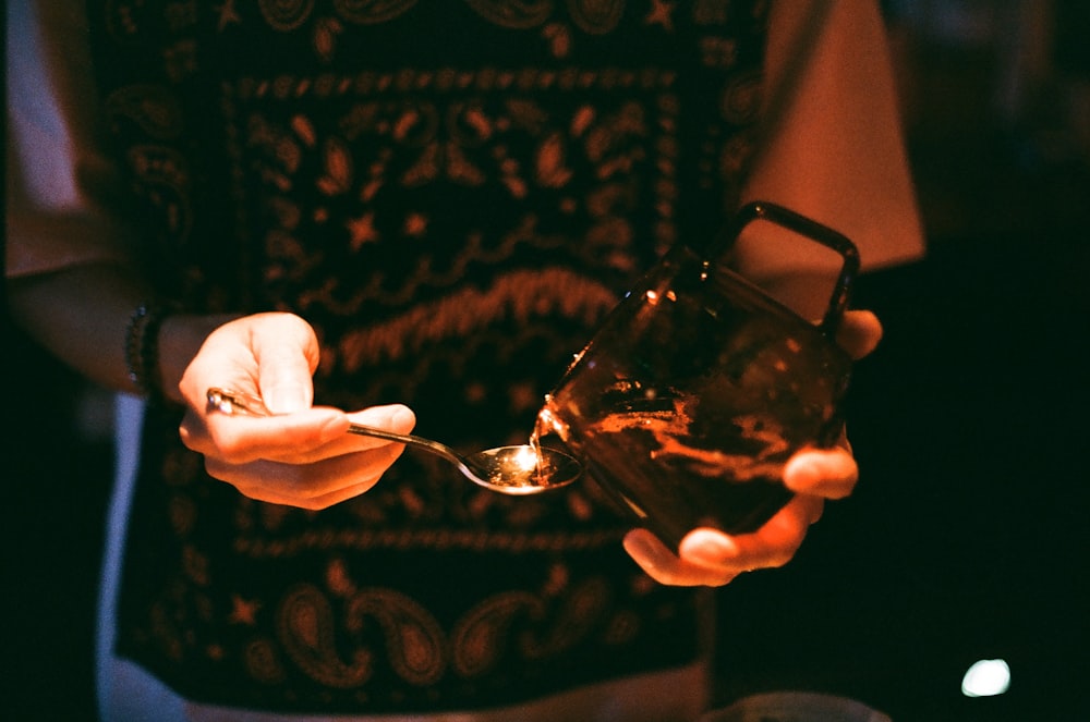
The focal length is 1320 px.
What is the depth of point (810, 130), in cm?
73.6
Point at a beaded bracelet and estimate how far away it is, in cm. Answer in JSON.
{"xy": [145, 350], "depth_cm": 68.1}
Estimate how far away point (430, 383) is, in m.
0.719
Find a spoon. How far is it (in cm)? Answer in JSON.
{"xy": [475, 466], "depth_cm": 60.7}
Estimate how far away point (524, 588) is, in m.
0.738
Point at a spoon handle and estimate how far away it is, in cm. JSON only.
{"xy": [259, 410], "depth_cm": 56.7}
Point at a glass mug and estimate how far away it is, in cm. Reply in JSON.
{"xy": [706, 389], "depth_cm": 53.5}
